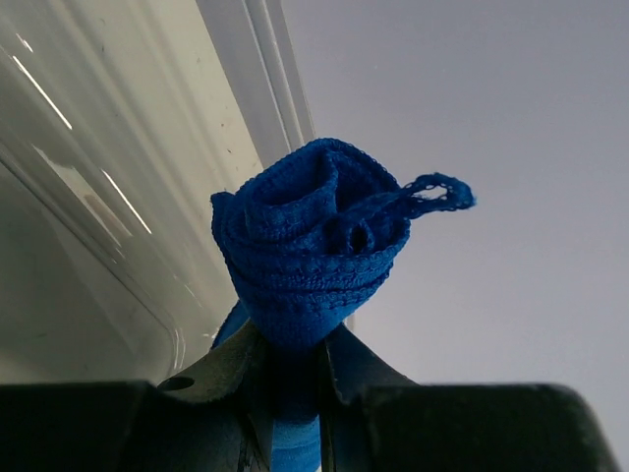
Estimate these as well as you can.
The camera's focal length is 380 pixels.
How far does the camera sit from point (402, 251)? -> 37.8 centimeters
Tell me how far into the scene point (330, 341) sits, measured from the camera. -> 9.8 centimeters
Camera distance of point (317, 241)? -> 8.9 centimeters
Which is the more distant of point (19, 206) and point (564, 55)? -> point (564, 55)
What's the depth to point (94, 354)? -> 17.3 centimeters
